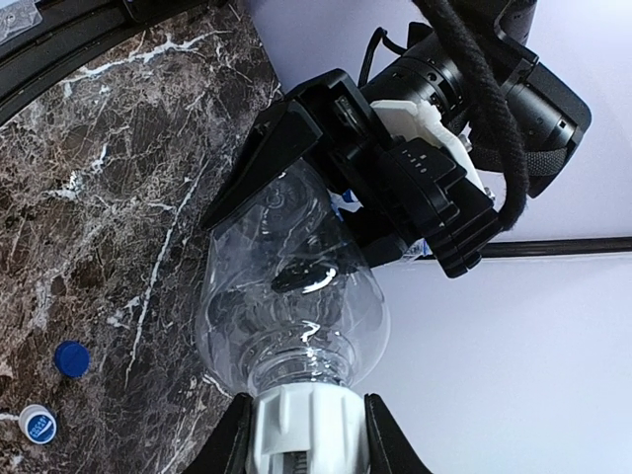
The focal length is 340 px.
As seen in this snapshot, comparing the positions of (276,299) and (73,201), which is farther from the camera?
(73,201)

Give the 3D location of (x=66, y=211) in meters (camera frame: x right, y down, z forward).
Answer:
(-0.203, -0.022, 0.236)

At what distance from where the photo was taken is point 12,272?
189mm

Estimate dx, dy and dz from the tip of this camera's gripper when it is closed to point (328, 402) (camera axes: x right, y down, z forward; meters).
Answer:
(0.005, -0.012, -0.018)

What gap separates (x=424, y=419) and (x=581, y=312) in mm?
440

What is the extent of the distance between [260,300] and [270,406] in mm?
38

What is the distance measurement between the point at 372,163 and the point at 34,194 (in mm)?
254

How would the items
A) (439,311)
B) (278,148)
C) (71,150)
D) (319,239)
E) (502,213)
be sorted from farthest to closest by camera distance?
(439,311) → (71,150) → (278,148) → (319,239) → (502,213)

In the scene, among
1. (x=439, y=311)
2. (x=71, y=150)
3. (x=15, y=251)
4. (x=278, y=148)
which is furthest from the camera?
(x=439, y=311)

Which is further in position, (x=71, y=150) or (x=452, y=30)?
(x=71, y=150)

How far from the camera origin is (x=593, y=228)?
0.644 meters

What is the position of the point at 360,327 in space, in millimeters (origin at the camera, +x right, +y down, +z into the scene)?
(17, 29, 106)

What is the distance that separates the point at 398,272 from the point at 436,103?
2.429ft

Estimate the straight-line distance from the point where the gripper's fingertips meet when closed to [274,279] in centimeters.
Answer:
4.4

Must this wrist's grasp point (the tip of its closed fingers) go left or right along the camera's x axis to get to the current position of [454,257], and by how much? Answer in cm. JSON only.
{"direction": "right", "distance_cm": 4.5}

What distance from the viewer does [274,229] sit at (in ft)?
0.441

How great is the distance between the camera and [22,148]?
0.640 feet

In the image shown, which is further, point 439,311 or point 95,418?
point 439,311

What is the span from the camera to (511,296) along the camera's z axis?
2.285 feet

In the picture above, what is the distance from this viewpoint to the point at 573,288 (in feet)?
2.082

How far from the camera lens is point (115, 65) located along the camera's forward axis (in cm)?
27.1

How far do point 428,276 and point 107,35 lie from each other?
82.5cm

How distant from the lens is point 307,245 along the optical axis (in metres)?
0.125

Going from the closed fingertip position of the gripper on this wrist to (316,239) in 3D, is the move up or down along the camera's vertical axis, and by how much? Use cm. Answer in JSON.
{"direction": "up", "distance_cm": 5.1}

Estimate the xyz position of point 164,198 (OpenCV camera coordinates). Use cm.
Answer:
(-15.3, -4.2, 34.1)

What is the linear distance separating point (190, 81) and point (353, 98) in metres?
0.307

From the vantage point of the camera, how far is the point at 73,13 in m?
0.215
